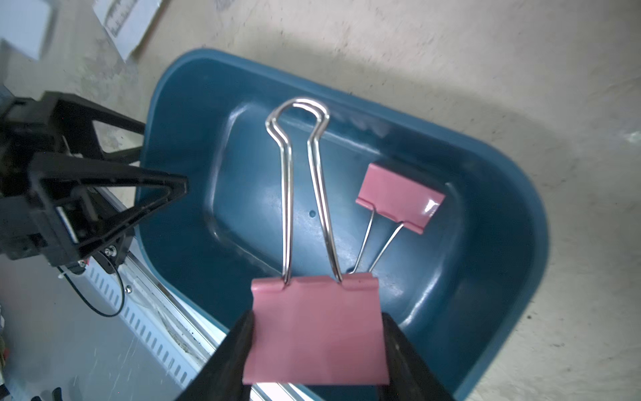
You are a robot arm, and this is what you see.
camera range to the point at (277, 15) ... 0.187 m.
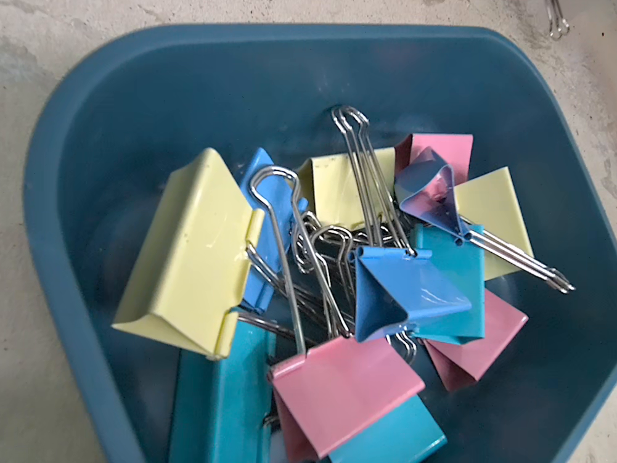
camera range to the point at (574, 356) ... 0.190 m.
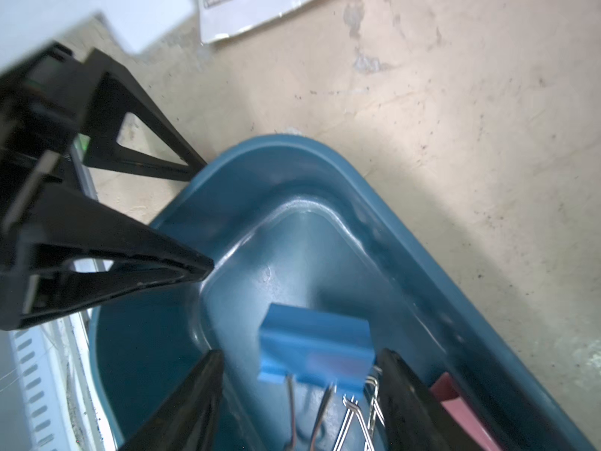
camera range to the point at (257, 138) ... 0.118 m.
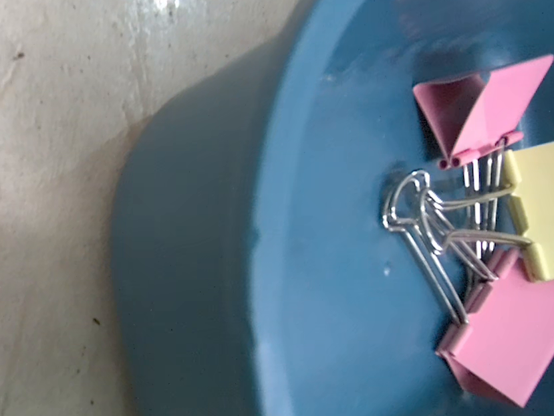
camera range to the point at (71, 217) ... 0.096 m.
